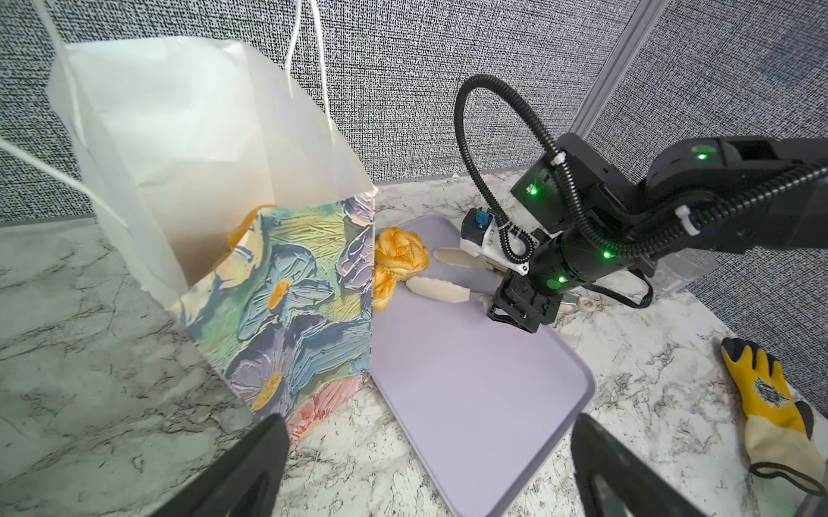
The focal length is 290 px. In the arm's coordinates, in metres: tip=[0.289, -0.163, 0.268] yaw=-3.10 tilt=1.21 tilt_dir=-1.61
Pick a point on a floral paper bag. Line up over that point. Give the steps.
Floral paper bag: at (292, 313)
Going straight down, the gripper lands at: (368, 507)
Offset right in the image ≈ -0.069 m
Offset up in the image ≈ 0.073 m
Image right, in the arm's axes = (cos(yaw), sin(yaw)) = (cos(-3.10), sin(-3.10)) = (-0.999, -0.042)
Image up, in the arm's axes = (-sin(yaw), cos(yaw)) = (0.042, -0.999)
Move = offset right × image right + offset up × image up = -0.069 × (-0.999, -0.042) + 0.073 × (0.042, -0.999) = (0.072, -0.070) m
New position = tip + move = (0.289, -0.163) + (0.072, -0.070) = (0.361, -0.233) m
Length of the move = √(0.072² + (-0.070)²) = 0.100 m
Lined up already (within 0.02 m)? 0.100 ≥ 0.02, so no
